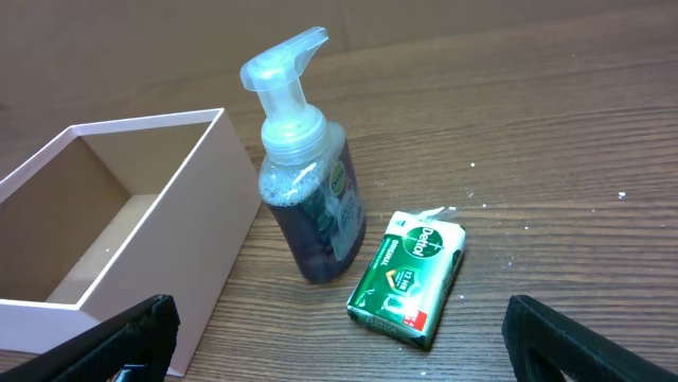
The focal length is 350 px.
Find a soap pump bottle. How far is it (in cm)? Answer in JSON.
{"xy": [307, 181], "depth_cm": 21.2}
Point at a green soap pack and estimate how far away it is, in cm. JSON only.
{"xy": [408, 278], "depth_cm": 22.6}
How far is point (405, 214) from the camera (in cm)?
26.7
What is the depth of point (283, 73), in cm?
18.6
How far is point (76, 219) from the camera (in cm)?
35.1
